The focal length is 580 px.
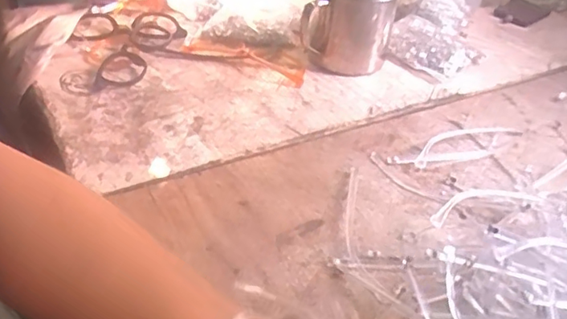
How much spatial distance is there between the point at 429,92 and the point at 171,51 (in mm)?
309

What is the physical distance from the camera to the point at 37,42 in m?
0.61

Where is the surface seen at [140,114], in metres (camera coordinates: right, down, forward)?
(-0.145, -0.046, 0.582)

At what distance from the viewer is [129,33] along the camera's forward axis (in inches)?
27.34

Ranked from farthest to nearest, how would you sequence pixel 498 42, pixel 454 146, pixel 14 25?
1. pixel 498 42
2. pixel 14 25
3. pixel 454 146

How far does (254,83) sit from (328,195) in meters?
0.20

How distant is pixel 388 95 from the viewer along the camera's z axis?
0.67 m

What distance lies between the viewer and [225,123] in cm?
58.7

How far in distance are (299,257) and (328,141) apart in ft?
0.55

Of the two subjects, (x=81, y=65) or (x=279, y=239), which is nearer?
(x=279, y=239)

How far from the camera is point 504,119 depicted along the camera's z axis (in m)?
0.66

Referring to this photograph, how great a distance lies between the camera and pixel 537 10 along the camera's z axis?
0.92m

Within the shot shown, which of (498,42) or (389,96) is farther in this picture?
(498,42)

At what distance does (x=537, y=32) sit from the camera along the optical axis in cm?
86.0

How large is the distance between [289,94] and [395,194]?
0.18 meters

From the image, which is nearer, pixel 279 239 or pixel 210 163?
pixel 279 239

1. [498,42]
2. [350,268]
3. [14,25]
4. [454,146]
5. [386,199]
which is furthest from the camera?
[498,42]

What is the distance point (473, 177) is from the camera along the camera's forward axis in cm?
57.0

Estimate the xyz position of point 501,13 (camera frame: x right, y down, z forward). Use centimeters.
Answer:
(33.7, -22.6, 91.3)

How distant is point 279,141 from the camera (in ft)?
1.89

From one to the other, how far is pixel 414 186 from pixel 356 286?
0.15m

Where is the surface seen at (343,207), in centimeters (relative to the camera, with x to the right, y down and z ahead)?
(5.3, 4.3, 51.4)

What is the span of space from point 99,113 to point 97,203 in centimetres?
27.0
